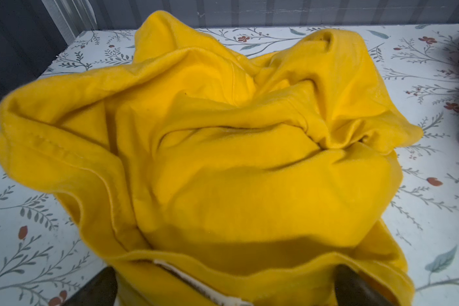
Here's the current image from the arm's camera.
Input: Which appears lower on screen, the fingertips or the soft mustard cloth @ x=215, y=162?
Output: the fingertips
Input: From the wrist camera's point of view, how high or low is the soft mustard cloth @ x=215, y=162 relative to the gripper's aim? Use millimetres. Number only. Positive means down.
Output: -26
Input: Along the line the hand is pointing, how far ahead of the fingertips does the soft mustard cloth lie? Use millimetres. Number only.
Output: 51
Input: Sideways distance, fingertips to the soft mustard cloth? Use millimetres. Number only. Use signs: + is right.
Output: -4
